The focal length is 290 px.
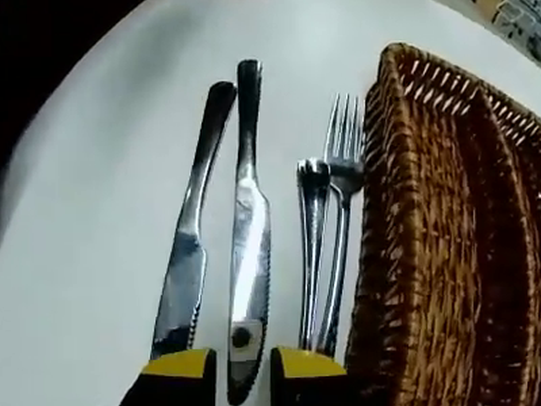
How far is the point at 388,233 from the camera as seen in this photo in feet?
0.379

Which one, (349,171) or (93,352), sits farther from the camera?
(349,171)

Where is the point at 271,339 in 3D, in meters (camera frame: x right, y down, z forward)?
(0.001, 0.062, 0.120)

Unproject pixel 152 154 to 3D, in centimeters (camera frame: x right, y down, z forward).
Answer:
(-7.1, -3.0, 16.1)

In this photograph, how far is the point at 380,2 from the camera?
0.318 metres

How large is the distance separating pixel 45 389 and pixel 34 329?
0.035m

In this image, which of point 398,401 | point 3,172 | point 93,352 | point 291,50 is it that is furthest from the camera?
point 291,50

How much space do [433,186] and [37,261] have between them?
0.248 metres

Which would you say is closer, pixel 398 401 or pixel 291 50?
pixel 398 401

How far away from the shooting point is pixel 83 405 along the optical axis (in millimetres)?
91

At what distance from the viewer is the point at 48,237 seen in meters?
0.130

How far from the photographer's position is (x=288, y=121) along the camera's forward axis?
0.180 m

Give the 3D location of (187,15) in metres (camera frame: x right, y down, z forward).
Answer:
(-0.083, -0.203, 0.249)

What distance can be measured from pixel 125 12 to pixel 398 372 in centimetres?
39.8

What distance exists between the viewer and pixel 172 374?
8.2 cm

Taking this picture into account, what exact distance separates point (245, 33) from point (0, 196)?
24.9cm

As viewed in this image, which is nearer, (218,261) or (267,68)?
(218,261)

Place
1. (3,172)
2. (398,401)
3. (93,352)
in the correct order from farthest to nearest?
1. (3,172)
2. (93,352)
3. (398,401)

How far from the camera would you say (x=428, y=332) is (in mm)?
120

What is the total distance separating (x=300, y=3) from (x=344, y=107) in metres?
0.190

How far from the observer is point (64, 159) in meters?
0.156

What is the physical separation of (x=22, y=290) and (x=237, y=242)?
0.437ft

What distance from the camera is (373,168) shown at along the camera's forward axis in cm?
15.2
